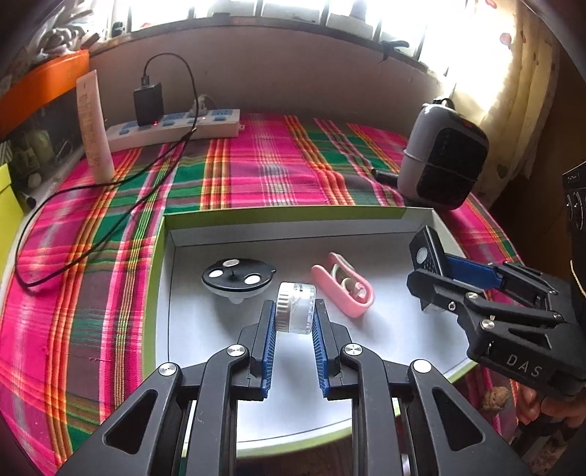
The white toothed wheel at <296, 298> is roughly 0.7 inches across.
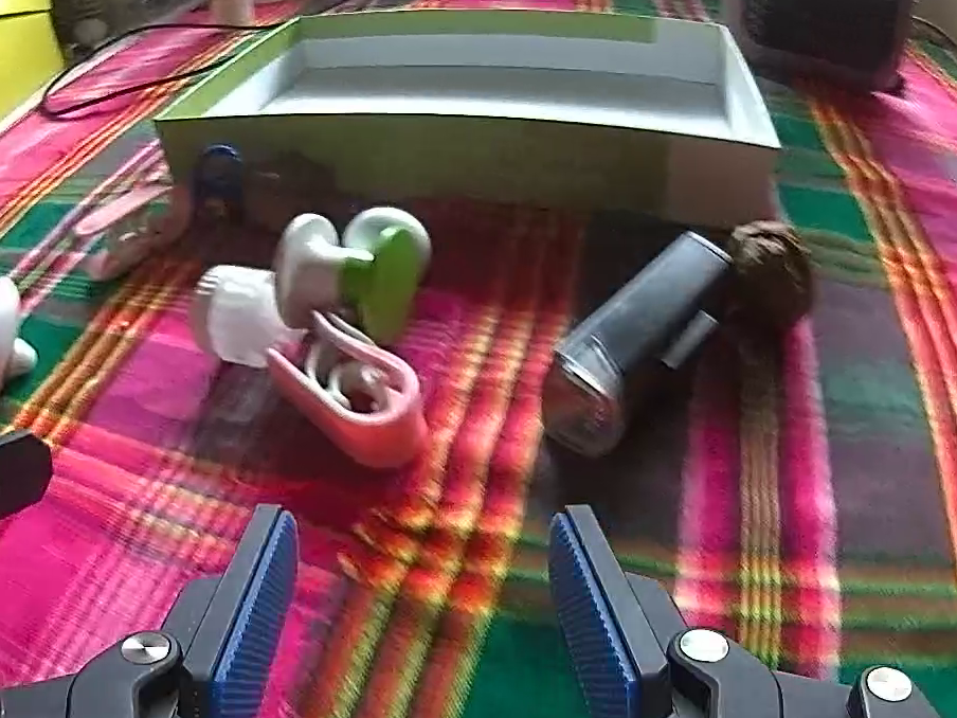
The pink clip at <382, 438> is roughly 1.0 inches across.
